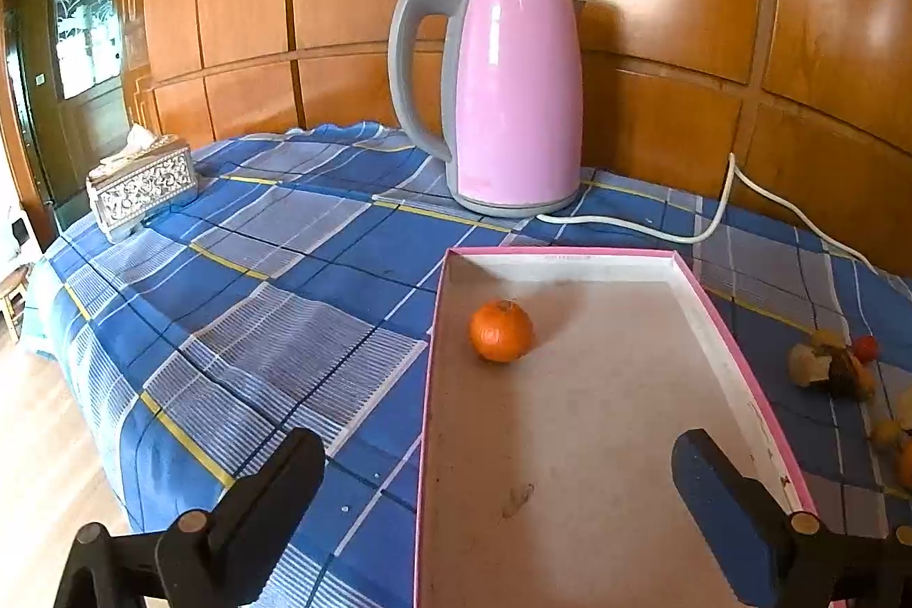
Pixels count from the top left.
[request] In a largest-first ranking, would it be wrong to place the pink electric kettle behind the orange at 498,325?
[reply] yes
[request] Starting a slow upward pan at the bottom of the picture, which would a viewer see before the other: the pink electric kettle or the orange at 498,325?
[reply] the orange
[request] Claim one: the orange at 498,325 is longer than the pink electric kettle. Claim two: the orange at 498,325 is shorter than the pink electric kettle. Which one can be rejected, claim two or claim one?
[reply] claim one
